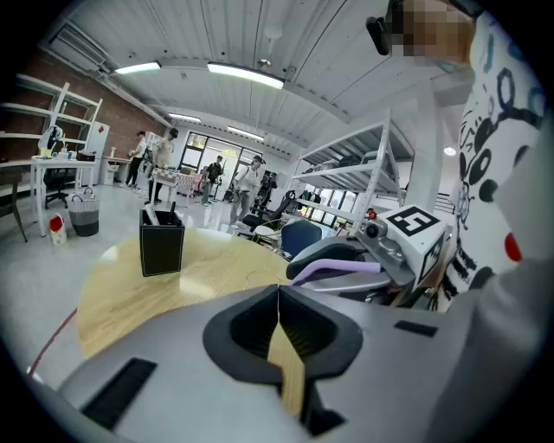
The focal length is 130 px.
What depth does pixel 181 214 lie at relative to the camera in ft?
7.899

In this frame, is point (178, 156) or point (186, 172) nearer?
point (186, 172)

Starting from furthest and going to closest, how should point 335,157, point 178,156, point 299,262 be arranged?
point 178,156 → point 335,157 → point 299,262

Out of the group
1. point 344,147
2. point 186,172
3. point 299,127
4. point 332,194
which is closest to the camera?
point 344,147

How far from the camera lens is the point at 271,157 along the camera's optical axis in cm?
483.7

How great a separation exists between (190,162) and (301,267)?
604.0 cm

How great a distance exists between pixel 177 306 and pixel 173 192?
119.47 inches

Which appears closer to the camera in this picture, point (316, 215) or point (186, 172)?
point (186, 172)

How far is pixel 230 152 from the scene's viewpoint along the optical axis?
453.8 cm

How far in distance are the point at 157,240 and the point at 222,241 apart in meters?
0.294

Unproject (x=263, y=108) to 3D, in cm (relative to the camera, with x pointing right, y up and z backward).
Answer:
(-33.7, 280.9, -264.2)

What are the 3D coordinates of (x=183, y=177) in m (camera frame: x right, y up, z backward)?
(-1.893, 0.880, -2.229)

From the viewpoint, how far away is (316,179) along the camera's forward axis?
2053 mm

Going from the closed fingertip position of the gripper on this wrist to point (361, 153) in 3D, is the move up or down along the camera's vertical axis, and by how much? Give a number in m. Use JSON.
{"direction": "up", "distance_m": 0.931}

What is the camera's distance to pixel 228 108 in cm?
289.2

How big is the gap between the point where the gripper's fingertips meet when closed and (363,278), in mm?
82

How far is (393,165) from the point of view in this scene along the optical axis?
834mm

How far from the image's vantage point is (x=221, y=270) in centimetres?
33.8

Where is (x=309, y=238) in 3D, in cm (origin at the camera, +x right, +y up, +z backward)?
(30.7, -16.2, -121.5)

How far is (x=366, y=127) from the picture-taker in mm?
950

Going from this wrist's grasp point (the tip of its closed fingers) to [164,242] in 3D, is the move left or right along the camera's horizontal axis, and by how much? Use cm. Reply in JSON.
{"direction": "left", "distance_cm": 23.6}

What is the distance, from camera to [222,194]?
4.904 meters

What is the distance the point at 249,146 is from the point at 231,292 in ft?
17.555

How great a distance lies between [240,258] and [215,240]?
0.130m

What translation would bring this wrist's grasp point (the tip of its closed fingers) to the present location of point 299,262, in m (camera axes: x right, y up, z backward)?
(0.020, 0.003, -0.043)

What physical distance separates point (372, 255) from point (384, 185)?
53.82 inches
